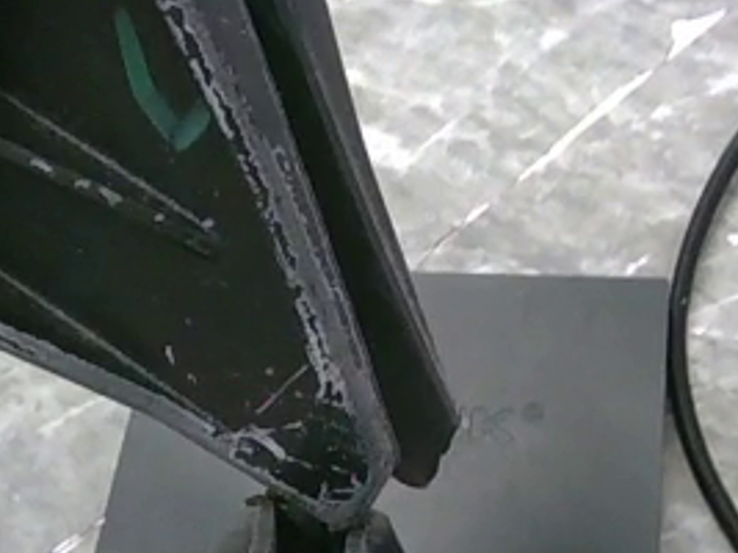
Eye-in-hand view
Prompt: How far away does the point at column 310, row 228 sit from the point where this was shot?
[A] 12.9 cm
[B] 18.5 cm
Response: A

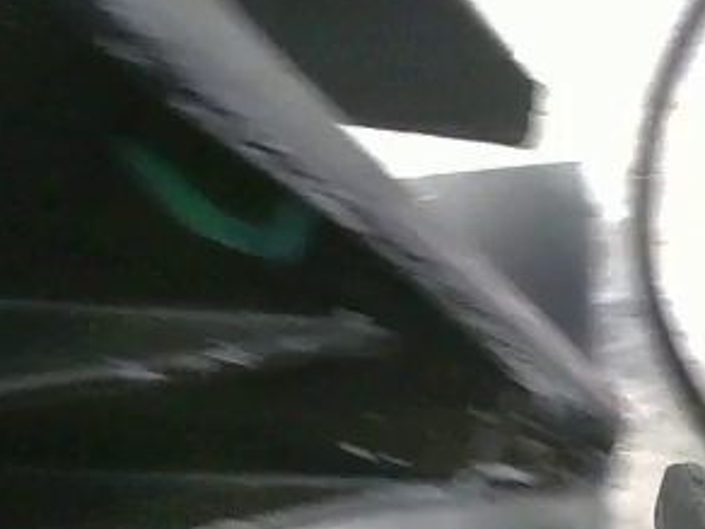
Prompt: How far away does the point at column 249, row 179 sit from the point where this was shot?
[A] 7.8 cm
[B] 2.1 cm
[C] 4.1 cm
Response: A

